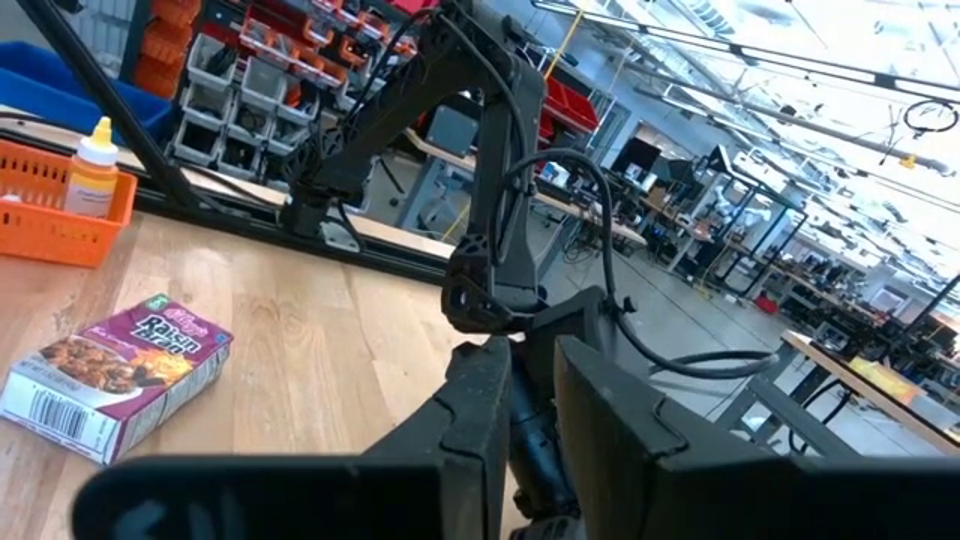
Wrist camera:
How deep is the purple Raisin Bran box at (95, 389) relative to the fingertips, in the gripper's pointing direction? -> 15.2 centimetres
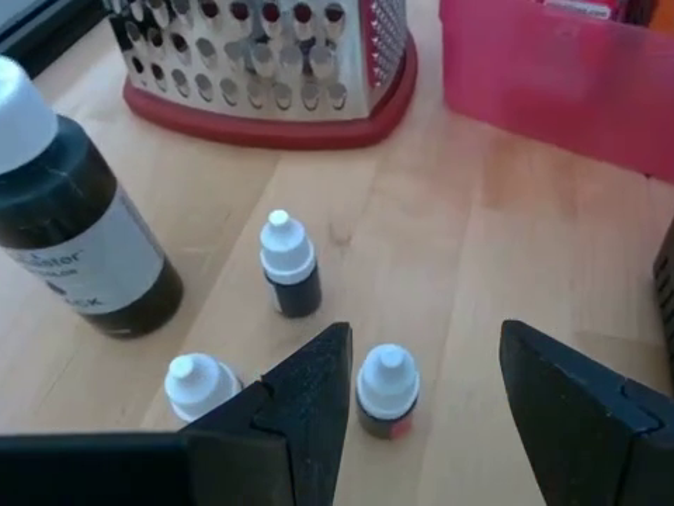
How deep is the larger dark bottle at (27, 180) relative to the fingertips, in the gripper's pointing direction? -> 1.1 centimetres
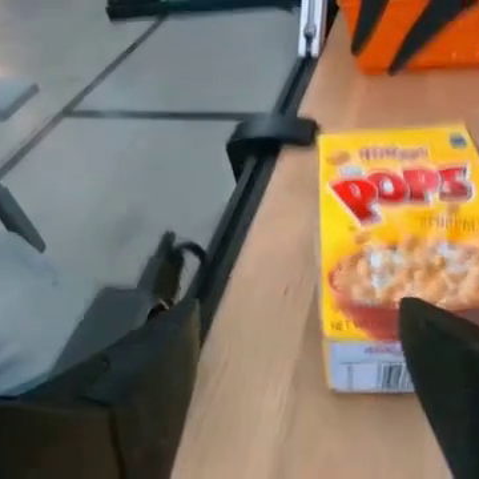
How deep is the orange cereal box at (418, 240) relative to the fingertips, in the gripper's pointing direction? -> 5.5 centimetres
